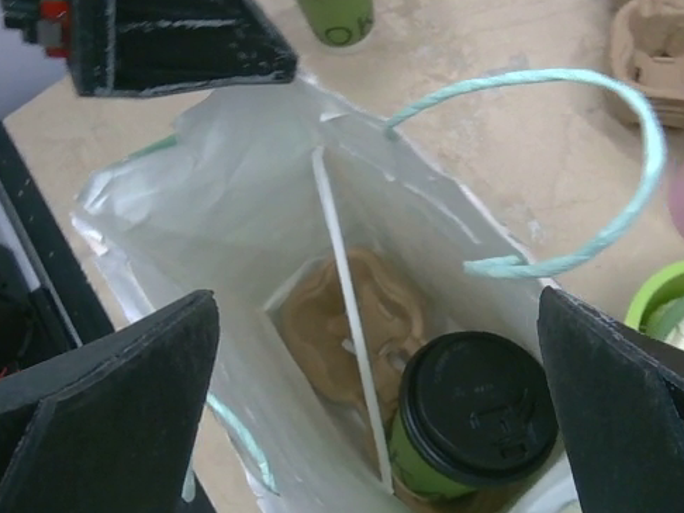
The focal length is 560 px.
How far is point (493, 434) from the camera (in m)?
0.290
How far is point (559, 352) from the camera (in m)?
0.131
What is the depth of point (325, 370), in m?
0.415
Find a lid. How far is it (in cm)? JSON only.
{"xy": [477, 415], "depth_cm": 29.7}
